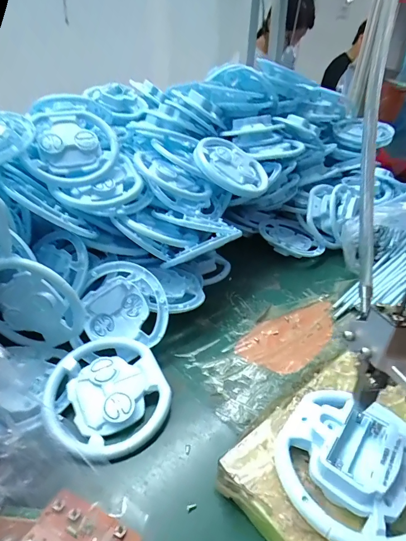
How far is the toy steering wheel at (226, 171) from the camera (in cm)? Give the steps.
Endpoints: (197, 144), (264, 192)
Physical size ≈ 10.7 cm
Size in the image = sqrt((264 - 197)^2 + (192 - 144)^2) = 82 px
Focal length ≈ 340 px
Depth = focal length * physical size / size in the image = 340 * 10.7 / 82 = 44.4 cm
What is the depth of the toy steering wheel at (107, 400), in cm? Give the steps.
Endpoints: (42, 399), (171, 399)
Physical size ≈ 11.3 cm
Size in the image = 171 - 42 = 129 px
Depth = focal length * physical size / size in the image = 340 * 11.3 / 129 = 29.8 cm
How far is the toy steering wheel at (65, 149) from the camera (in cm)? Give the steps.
Endpoints: (22, 157), (118, 156)
Physical size ≈ 10.8 cm
Size in the image = sqrt((118 - 22)^2 + (157 - 156)^2) = 96 px
Depth = focal length * physical size / size in the image = 340 * 10.8 / 96 = 38.3 cm
